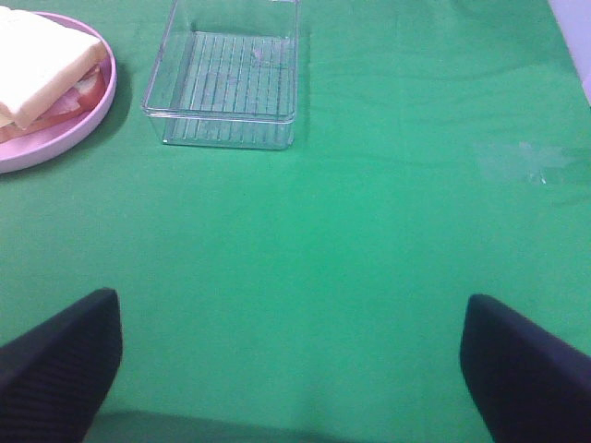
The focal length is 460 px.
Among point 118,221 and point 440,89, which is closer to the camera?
point 118,221

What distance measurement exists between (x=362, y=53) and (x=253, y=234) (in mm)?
267

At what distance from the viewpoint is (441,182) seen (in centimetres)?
42.5

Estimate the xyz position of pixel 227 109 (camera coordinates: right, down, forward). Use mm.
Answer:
(-68, -97, 464)

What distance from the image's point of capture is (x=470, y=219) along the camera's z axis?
40.3 cm

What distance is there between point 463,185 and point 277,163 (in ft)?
0.56

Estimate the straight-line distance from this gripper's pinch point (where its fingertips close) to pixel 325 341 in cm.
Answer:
22.8

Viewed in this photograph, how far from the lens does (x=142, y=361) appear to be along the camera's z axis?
32.3 centimetres

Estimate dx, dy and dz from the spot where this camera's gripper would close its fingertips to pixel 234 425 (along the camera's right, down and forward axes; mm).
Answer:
(-41, 112, 184)

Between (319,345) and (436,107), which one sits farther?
(436,107)

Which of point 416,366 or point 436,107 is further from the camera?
point 436,107

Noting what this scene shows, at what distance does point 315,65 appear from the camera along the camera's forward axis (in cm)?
50.8

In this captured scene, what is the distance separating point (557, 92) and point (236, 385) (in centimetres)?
44.5

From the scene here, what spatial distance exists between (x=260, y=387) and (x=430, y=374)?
120 millimetres

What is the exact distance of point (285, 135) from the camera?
16.72 inches

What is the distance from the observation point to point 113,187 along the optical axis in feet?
1.32

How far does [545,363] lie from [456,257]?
1.000 feet

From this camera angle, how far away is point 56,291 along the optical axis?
0.35 m

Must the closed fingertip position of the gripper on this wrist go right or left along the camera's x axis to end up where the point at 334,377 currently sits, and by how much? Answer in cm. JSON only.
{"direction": "right", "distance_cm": 2.7}

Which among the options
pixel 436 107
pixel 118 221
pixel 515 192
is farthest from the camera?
pixel 436 107

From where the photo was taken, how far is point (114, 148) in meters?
0.43

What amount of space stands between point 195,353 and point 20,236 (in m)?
0.17

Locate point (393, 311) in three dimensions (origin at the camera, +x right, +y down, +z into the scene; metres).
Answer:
(0.075, 0.081, 0.352)

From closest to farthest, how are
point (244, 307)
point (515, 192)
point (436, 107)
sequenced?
point (244, 307) < point (515, 192) < point (436, 107)

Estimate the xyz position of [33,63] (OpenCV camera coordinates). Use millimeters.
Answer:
(-239, -130, 426)

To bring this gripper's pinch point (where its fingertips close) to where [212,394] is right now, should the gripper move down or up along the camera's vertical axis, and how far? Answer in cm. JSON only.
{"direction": "down", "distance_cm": 9.6}

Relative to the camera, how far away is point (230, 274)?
363 mm
